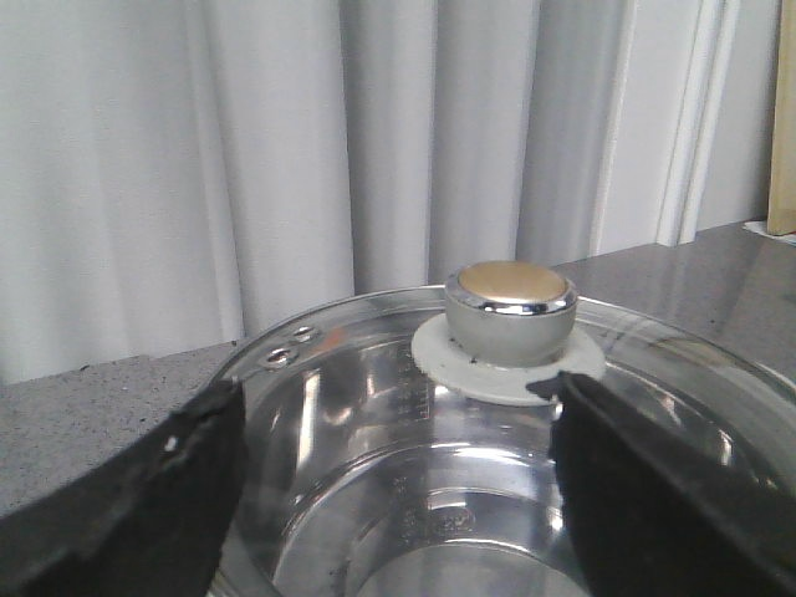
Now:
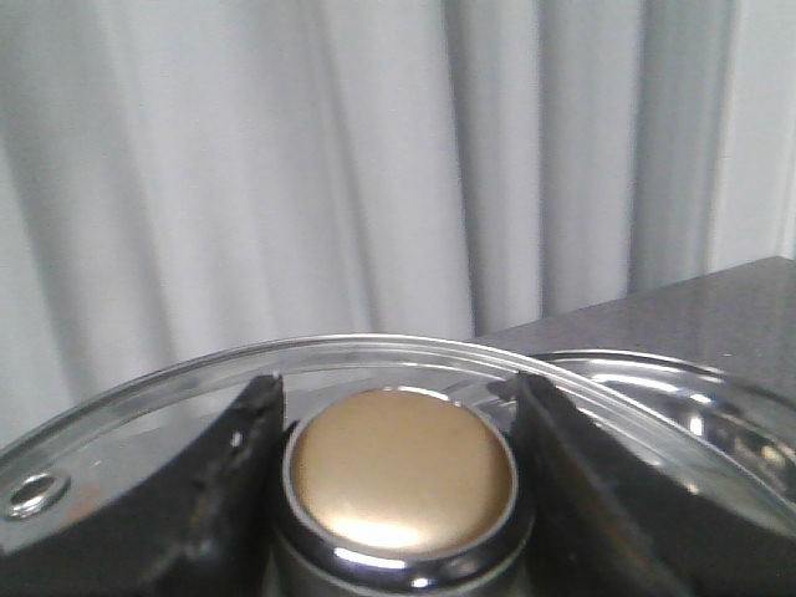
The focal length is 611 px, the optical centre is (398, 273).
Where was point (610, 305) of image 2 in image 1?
hidden
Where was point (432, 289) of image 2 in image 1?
[311, 257]
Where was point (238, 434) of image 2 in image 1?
on the gripper
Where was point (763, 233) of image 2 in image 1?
[642, 222]
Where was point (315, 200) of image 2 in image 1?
[172, 143]
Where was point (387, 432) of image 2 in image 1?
moved
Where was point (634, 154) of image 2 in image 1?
[525, 130]
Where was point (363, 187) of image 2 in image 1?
[233, 134]
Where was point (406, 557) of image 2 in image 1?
moved
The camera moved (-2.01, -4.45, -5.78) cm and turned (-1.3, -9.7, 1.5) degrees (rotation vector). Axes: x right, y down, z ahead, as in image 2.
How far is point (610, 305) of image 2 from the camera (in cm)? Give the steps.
In image 1: hidden, so can't triangulate
Depth by eye ≈ 75.2 cm
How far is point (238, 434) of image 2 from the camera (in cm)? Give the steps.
In image 1: it moves with the camera, so can't triangulate
Depth by eye ≈ 8.8 cm
